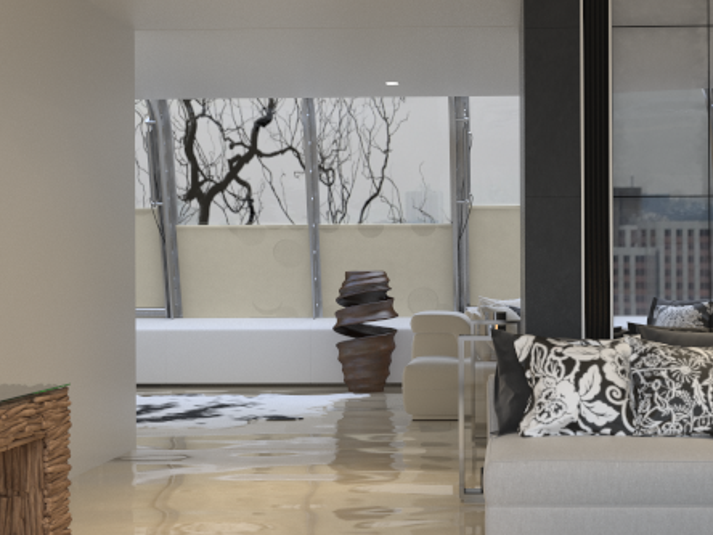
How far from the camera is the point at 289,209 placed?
15.4 m

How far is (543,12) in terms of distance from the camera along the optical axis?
7315 mm

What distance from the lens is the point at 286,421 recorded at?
11.7 metres

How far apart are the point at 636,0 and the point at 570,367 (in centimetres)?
204

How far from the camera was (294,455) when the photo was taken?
31.1 ft

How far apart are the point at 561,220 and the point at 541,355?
3.18 feet

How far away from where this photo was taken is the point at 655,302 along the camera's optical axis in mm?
7249

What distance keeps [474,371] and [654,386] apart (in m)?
1.26

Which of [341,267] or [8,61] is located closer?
[8,61]

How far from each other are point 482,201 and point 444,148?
2.31 feet

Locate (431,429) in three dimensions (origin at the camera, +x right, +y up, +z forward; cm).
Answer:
(58, -125, 1094)

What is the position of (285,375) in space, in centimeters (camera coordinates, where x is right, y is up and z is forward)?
(-75, -114, 1513)

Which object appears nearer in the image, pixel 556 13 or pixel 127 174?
pixel 556 13

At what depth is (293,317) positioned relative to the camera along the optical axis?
51.3ft

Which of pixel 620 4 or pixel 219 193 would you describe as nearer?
pixel 620 4

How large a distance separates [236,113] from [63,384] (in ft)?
30.9

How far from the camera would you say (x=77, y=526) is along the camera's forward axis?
22.7 feet

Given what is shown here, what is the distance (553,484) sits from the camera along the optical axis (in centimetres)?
592

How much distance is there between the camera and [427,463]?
899 cm

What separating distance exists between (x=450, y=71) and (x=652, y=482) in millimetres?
6625

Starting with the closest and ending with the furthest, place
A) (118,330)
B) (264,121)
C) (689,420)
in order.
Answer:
1. (689,420)
2. (118,330)
3. (264,121)

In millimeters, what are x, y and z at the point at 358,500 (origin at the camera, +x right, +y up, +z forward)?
(16, -1233, 7560)

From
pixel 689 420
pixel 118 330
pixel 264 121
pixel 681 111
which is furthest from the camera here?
pixel 264 121
